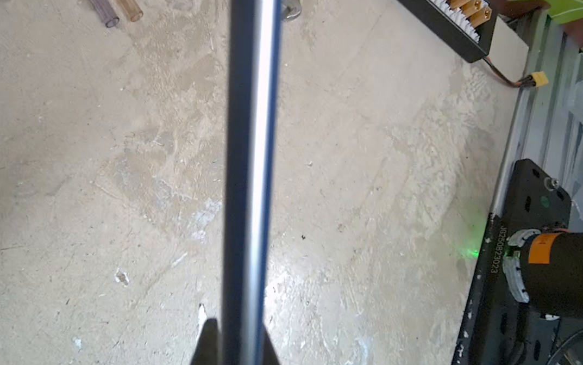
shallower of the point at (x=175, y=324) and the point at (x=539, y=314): the point at (x=175, y=324)
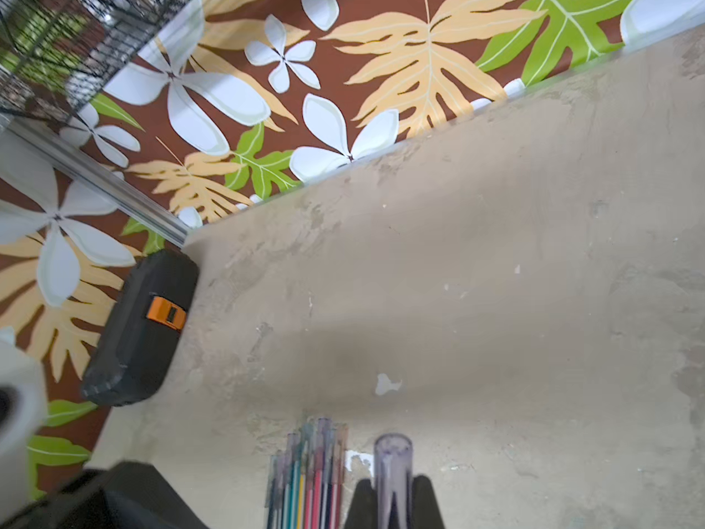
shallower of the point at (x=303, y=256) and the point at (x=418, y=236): the point at (x=418, y=236)
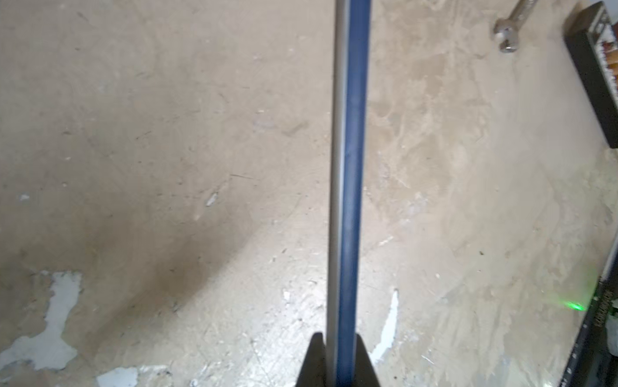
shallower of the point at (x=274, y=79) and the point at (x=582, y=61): the point at (x=274, y=79)
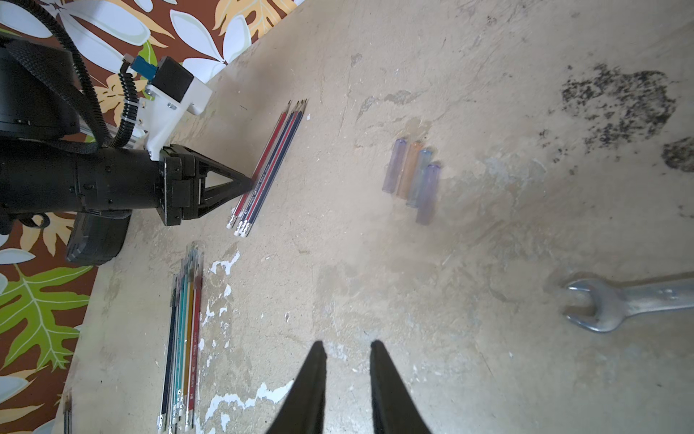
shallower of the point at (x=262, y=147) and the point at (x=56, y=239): the point at (x=262, y=147)
